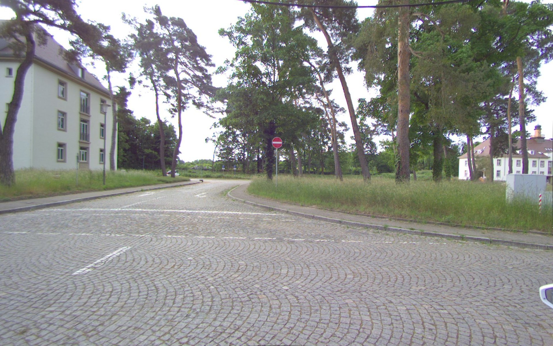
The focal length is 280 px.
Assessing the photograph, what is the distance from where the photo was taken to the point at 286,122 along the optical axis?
2054 cm

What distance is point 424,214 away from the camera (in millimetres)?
9404

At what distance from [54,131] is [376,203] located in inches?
1438

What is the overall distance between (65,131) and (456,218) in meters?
40.4

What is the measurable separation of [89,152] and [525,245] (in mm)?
45105

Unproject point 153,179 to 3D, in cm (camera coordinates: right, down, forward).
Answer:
(-1226, 43, 2765)

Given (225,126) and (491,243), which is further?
(225,126)

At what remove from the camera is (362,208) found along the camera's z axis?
10.7 metres

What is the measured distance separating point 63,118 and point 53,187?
2425 centimetres

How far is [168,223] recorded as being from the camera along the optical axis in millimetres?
7989

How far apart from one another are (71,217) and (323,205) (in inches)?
342

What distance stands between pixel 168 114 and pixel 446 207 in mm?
39114

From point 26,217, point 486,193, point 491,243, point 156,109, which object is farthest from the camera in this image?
point 156,109

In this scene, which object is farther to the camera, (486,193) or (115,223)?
(486,193)

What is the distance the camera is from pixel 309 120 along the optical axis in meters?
22.4

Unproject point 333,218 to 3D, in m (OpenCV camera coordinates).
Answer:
(1.87, 1.43, 9.74)

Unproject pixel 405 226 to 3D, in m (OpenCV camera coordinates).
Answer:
(3.77, 1.46, 8.44)

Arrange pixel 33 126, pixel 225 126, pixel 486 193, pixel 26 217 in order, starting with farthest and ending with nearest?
pixel 33 126
pixel 225 126
pixel 486 193
pixel 26 217

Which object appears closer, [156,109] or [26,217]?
[26,217]

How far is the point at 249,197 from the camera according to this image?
1558 centimetres

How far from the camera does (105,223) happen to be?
7.63 meters

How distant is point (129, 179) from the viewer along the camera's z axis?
76.4 ft

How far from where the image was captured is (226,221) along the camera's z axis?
850 centimetres
